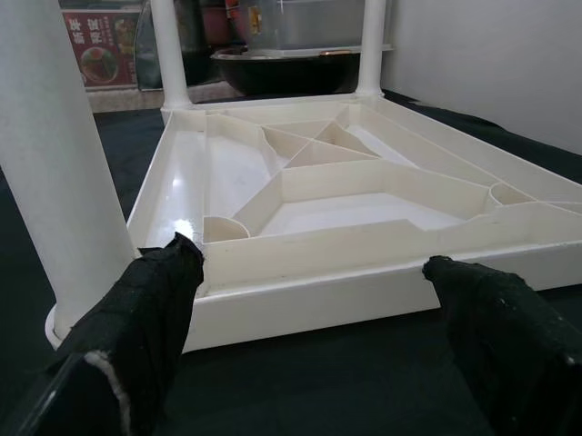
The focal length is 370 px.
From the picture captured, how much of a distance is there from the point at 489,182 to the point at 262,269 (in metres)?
0.204

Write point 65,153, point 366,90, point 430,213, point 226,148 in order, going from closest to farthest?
1. point 65,153
2. point 430,213
3. point 226,148
4. point 366,90

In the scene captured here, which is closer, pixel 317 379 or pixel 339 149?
pixel 317 379

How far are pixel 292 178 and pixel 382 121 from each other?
0.794 feet

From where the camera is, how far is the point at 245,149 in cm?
46.0

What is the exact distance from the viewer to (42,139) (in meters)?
0.122

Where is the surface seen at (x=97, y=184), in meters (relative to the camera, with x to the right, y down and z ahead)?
(-0.075, -0.012, 0.141)

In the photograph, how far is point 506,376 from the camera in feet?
0.230

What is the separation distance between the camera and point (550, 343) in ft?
0.202

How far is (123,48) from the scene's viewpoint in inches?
37.37

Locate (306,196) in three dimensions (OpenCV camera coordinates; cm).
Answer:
(1.1, -1.7, 32.2)

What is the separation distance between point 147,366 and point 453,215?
274 mm

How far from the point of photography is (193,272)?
0.097 m

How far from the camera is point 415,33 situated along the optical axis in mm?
744

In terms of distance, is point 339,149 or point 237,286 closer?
point 237,286

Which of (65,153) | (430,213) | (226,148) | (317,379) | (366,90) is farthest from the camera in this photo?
(366,90)

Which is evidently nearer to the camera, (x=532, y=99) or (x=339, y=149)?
(x=339, y=149)

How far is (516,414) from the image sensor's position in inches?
2.65

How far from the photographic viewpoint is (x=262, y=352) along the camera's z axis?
7.35 inches

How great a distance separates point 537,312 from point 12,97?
0.149 metres

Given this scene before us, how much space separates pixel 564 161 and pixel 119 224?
19.27 inches

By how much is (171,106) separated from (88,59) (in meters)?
0.556

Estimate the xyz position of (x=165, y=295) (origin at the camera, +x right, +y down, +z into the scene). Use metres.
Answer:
(-0.027, 0.016, 0.077)
